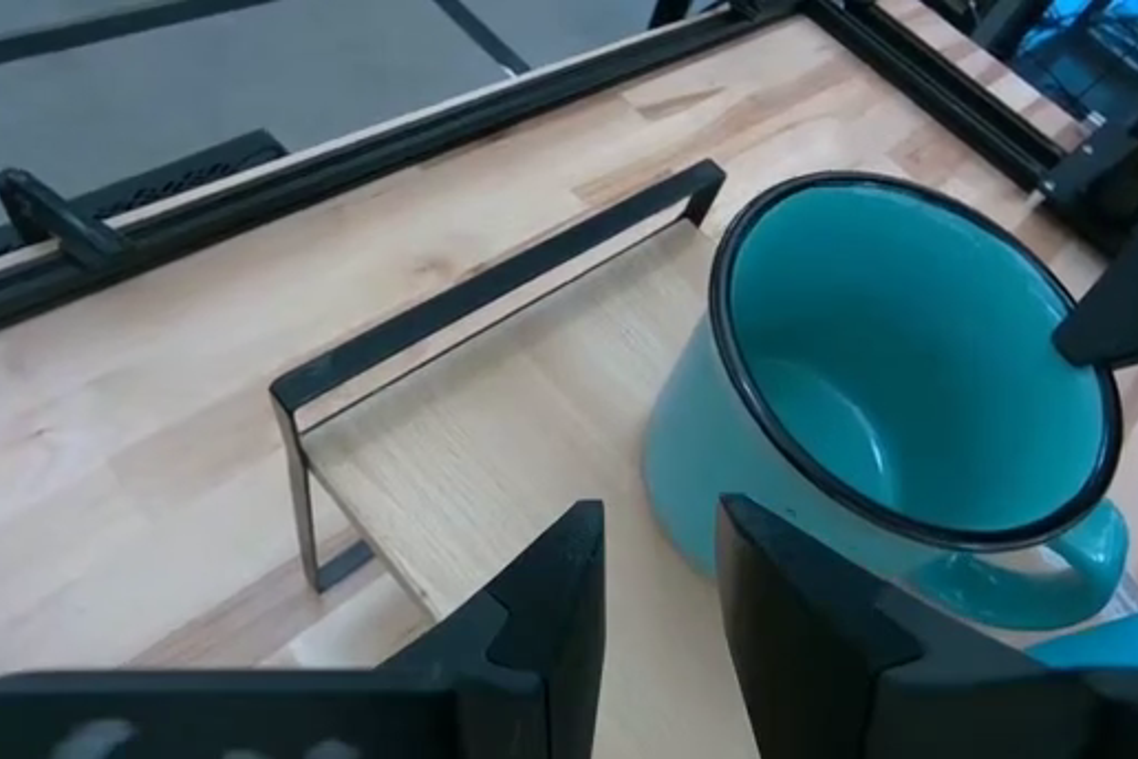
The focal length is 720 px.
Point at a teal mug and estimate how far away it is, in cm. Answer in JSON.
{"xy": [876, 400], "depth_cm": 25.5}
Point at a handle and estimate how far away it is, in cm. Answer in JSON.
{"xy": [1013, 599], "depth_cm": 19.6}
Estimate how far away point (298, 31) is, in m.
1.800
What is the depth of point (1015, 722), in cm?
4.2
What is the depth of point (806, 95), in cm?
67.9
